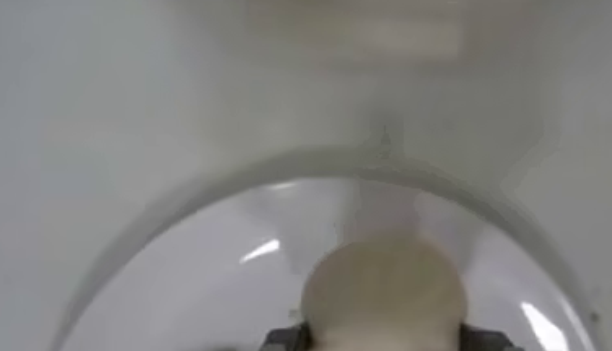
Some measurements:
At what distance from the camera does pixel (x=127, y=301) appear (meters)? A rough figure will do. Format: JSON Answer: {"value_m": 0.28}
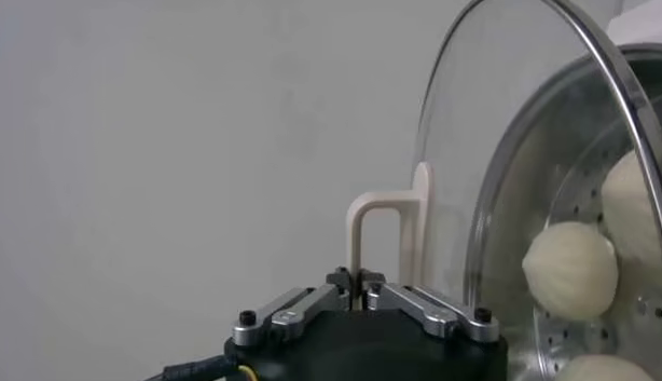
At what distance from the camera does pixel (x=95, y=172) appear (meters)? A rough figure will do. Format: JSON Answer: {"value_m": 0.56}
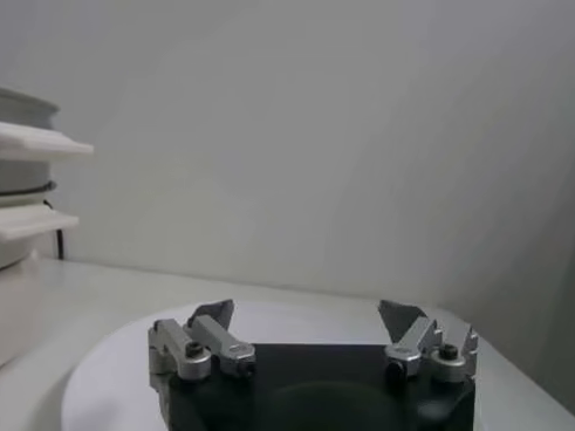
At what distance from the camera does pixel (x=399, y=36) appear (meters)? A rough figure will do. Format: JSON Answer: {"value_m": 0.56}
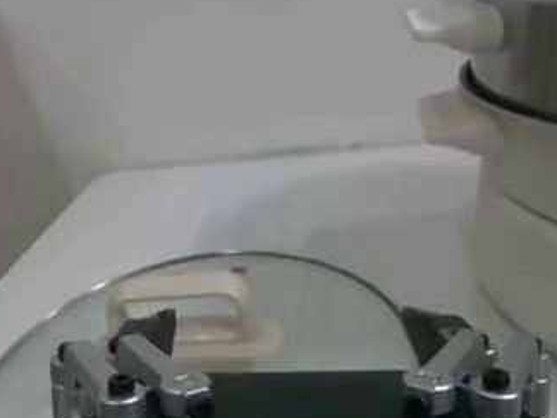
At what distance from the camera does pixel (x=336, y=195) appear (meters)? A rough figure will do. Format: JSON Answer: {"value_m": 0.58}
